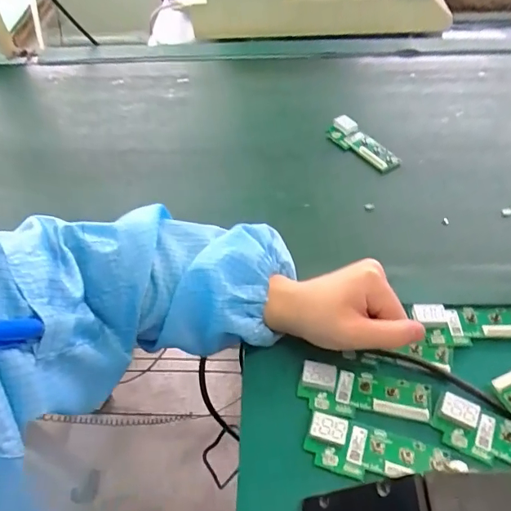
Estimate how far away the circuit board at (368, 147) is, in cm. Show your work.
Edge pixels: (332, 121), (399, 166)
Actual size ≈ 9.6 cm
Size in the image = √((399 − 332)² + (166 − 121)²) = 81 px
Focal length ≈ 460 px
Distance = focal length × actual size / size in the image = 460 × 9.6 / 81 = 54.5 cm
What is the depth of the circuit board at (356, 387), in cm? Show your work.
Edge pixels: (298, 383), (432, 409)
Actual size ≈ 10.5 cm
Size in the image = √((432 − 298)² + (409 − 383)²) = 136 px
Distance = focal length × actual size / size in the image = 460 × 10.5 / 136 = 35.5 cm
